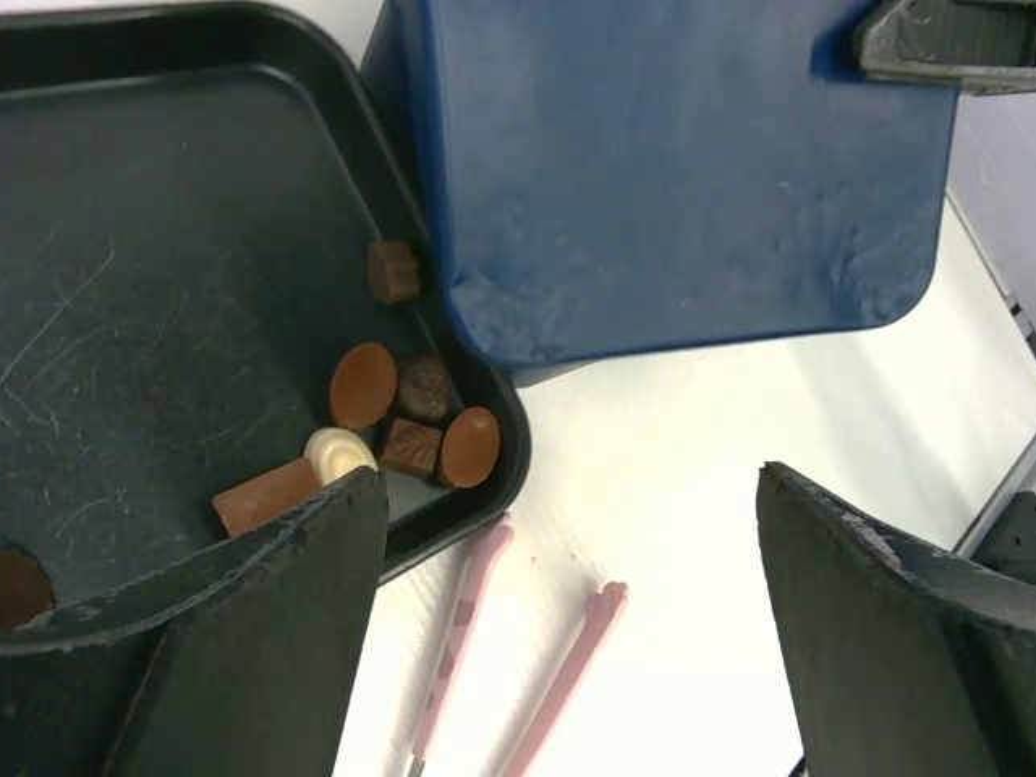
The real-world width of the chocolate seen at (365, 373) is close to 0.024 m.
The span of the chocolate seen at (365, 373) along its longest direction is 0.035 m.
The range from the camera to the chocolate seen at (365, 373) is 0.282 m.
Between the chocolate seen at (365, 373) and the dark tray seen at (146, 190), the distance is 0.111 m.
